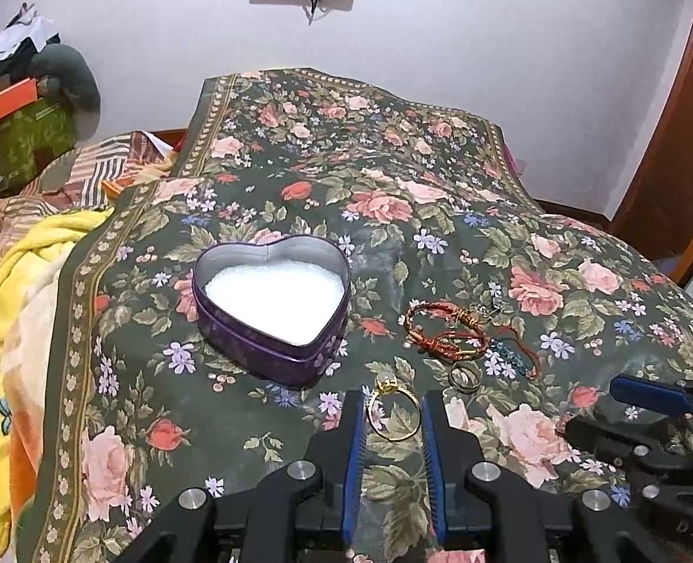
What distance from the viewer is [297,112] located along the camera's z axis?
689 millimetres

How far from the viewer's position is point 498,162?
2.656 feet

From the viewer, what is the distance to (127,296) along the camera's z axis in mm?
219

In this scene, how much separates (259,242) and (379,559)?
240 mm

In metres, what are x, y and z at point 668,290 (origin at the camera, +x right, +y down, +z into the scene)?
(0.327, 0.001, 0.261)

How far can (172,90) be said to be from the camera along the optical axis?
1285 millimetres

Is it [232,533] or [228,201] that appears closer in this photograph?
[232,533]

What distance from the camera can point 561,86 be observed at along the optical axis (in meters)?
1.406

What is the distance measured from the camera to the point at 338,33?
48.99 inches

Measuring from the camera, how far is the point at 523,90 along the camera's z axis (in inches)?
56.76

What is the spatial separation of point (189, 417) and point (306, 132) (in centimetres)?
62.0

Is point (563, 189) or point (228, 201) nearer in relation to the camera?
point (228, 201)

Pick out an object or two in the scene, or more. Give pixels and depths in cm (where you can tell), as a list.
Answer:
- gold ring (394, 412)
- floral bedspread (513, 239): 31.5 cm
- silver ring (465, 377)
- purple heart-shaped tin (271, 316): 19.8 cm

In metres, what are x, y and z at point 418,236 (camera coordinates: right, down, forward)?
(0.059, -0.038, 0.295)

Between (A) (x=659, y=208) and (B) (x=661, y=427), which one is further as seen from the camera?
(A) (x=659, y=208)

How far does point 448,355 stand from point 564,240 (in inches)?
8.73

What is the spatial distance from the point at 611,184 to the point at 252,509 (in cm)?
255.8

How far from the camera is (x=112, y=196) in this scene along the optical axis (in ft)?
1.218
